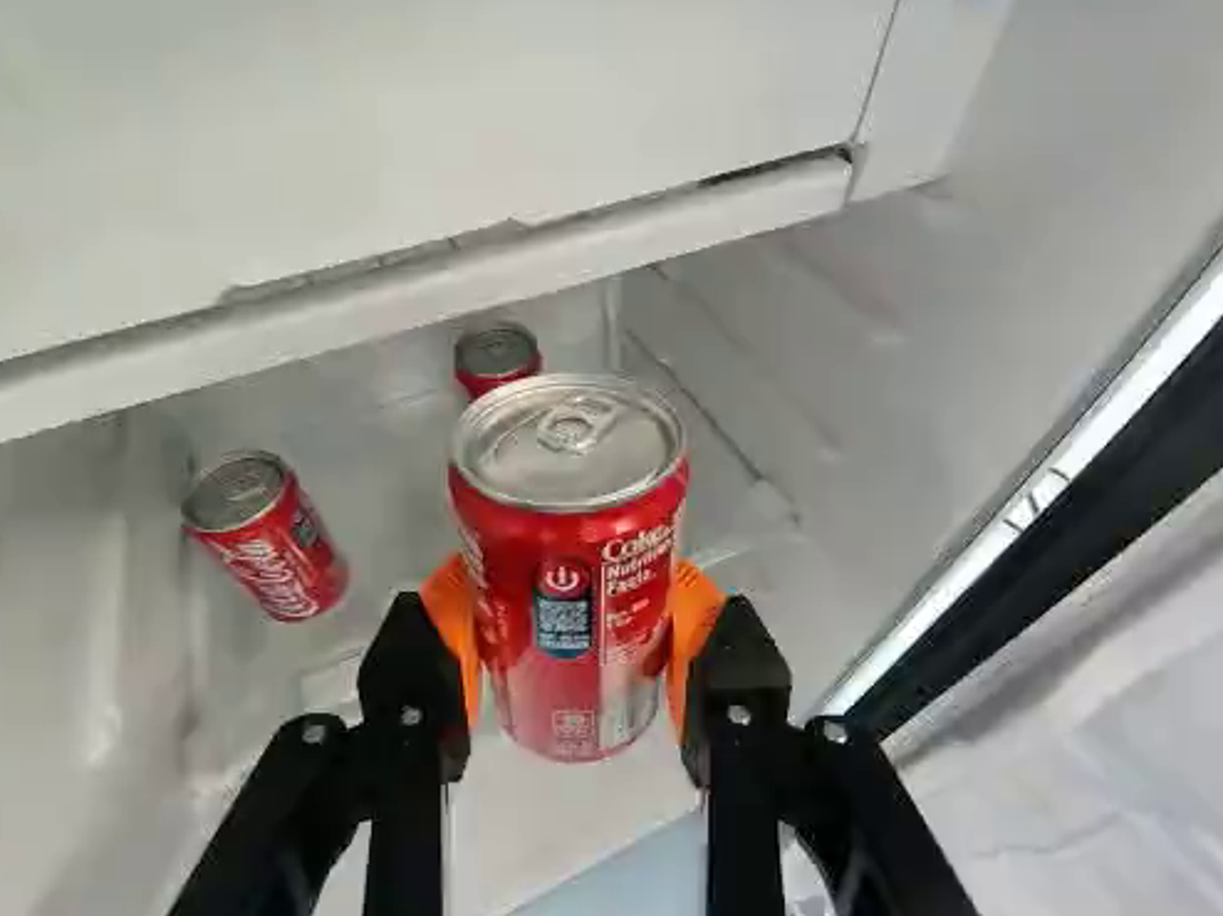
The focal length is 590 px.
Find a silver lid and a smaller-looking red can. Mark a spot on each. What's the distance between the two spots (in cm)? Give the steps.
Silver lid: pixel (570, 444), depth ~ 13.2 cm
Smaller-looking red can: pixel (493, 362), depth ~ 37.5 cm
Gap in the image plane ~ 8.3 cm
Depth gap = 37.5 - 13.2 = 24.3 cm
Distance = sqrt(gap in the image plane**2 + depth gap**2) = sqrt(8.3**2 + 24.3**2) = 25.7 cm
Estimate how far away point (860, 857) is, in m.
0.103
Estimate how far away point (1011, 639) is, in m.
0.295
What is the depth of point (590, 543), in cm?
11.7
